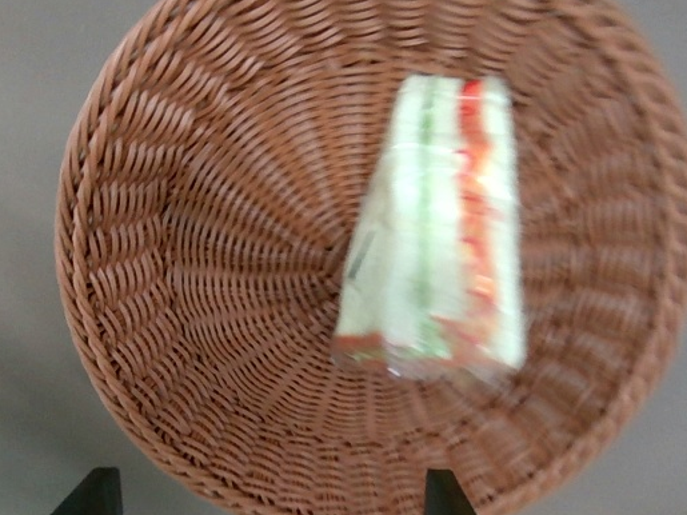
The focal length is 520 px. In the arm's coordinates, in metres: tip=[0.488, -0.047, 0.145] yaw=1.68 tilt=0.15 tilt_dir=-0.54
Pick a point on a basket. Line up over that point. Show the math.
Basket: pixel (191, 251)
Where the gripper would land: (314, 336)
Gap right in the picture ≈ -0.067 m
Gap up in the picture ≈ 0.049 m
Picture right, in the arm's axes = (cos(yaw), sin(yaw)) = (cos(1.68), sin(1.68)) = (-0.109, 0.994)
Picture up, in the arm's axes = (-sin(yaw), cos(yaw)) = (-0.994, -0.109)
Move = gap right · picture right + gap up · picture up = -0.067 · (-0.109, 0.994) + 0.049 · (-0.994, -0.109) = (-0.041, -0.072) m
New position = tip + move = (0.488, -0.047) + (-0.041, -0.072) = (0.447, -0.119) m
Distance to move = √((-0.041)² + (-0.072)²) = 0.083 m
Lined up to begin with (within 0.02 m)? 0.083 ≥ 0.02, so no
